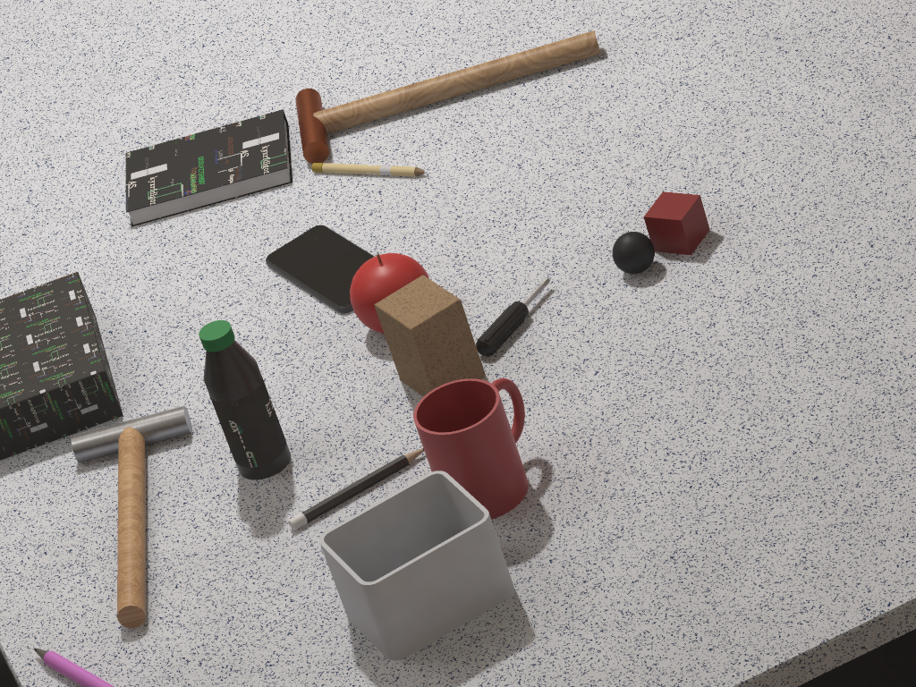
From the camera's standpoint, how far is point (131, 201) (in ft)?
12.93

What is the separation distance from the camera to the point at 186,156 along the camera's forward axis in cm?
398.5

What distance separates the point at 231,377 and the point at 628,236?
41.2cm

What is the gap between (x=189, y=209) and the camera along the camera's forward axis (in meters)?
3.93

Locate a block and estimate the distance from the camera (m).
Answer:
[676,223], 3.606 m

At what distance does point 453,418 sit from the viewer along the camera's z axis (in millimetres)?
3404

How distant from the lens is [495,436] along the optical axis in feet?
10.96

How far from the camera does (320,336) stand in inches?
144.95

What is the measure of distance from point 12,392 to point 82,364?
7.1 cm

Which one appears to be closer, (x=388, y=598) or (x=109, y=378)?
(x=388, y=598)

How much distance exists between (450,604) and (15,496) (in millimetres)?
542

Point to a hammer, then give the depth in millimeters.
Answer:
[131,495], 3510 millimeters

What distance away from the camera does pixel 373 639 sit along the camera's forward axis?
10.729ft

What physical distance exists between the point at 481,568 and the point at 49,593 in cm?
44.2

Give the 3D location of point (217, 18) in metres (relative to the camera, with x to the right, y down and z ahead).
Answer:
(-0.264, -0.358, 4.245)

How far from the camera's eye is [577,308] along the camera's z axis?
11.824ft

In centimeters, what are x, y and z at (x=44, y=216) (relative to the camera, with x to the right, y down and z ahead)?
(-42.9, -13.2, 400.3)

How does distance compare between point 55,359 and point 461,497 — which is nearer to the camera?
point 461,497

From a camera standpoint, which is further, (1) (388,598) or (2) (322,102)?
(2) (322,102)
